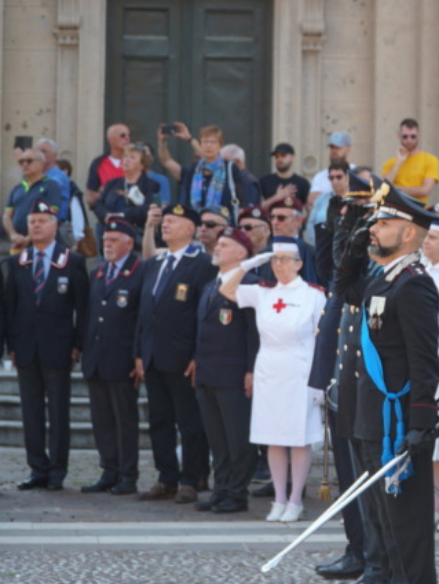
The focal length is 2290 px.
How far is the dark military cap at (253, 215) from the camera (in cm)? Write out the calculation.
Edge pixels: (237, 219), (268, 217)
Real size ≈ 20.1 cm
Apparent size = √((268 - 237)² + (219 - 217)²) = 31 px
Distance = focal length · real size / apparent size = 2290 · 20.1 / 31 = 1484.8 cm
